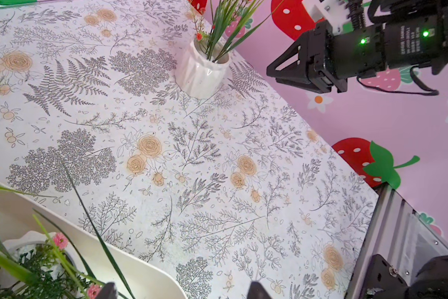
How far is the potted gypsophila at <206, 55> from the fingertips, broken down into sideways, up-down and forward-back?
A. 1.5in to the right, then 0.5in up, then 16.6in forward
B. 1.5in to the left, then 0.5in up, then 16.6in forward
A.
